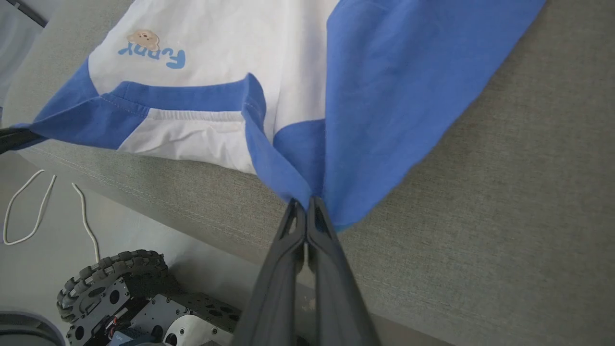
The spot at pixel (422, 76) and the spot at pixel (189, 127): which of them is farther from the lens?
Answer:
the spot at pixel (189, 127)
What depth does the camera see the spot at pixel (437, 203) at?
Answer:
17.1 centimetres
What's the range from the camera to the spot at pixel (483, 212)?
Answer:
16.2 centimetres
How far into the scene is the spot at pixel (469, 231), counting from the camera?
Answer:
16.3 centimetres
